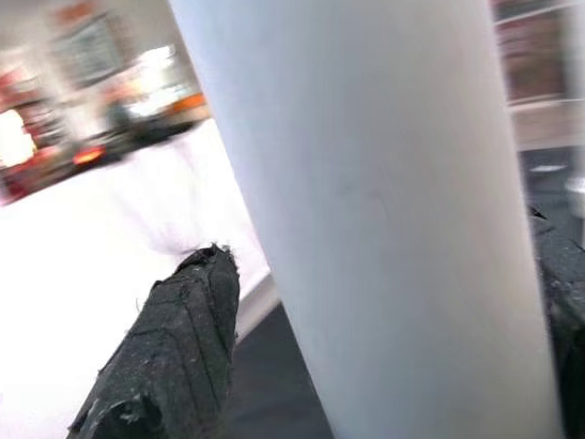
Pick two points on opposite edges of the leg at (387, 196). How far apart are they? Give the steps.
True span ≈ 3.9 cm
Edges: (252, 223), (520, 171)
Span in pixels = sqrt((520 - 252)^2 + (223 - 171)^2) = 273 px
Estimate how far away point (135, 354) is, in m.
0.066
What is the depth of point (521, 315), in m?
0.062
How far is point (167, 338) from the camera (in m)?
0.068
